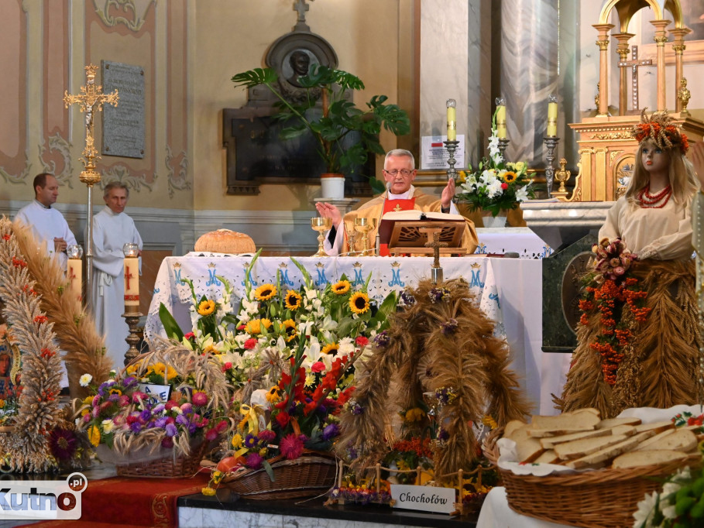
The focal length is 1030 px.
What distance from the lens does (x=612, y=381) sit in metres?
5.08

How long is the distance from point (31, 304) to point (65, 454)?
2.64 ft

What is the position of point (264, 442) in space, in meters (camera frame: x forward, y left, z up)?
(4.82, 0.41, -0.84)

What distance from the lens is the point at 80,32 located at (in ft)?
35.2

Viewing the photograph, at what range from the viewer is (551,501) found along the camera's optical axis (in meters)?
2.77

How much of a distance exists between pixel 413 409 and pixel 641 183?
6.04 feet

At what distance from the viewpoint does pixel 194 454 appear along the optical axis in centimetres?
528

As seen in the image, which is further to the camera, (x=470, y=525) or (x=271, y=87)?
(x=271, y=87)

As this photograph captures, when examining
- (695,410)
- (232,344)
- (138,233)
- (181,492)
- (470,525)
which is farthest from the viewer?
(138,233)

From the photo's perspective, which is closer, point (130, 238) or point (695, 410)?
point (695, 410)

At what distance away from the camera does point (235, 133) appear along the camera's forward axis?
11.9m

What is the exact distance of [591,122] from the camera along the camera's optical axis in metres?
7.43

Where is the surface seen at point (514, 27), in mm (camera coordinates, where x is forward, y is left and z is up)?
(9906, -1566, 2278)

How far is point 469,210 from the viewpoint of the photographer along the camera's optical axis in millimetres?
8882

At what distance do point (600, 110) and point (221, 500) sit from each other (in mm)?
4600

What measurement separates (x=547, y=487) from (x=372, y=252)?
4584 millimetres

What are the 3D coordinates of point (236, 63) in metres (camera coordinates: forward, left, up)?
(12.02, 1.35, 2.35)

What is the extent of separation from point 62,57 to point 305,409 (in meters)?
6.83

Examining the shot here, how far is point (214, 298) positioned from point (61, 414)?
1828 mm

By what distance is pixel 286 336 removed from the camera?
6.04 m

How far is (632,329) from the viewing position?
5058 mm

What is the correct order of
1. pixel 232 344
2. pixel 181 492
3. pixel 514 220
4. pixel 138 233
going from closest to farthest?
pixel 181 492 → pixel 232 344 → pixel 514 220 → pixel 138 233
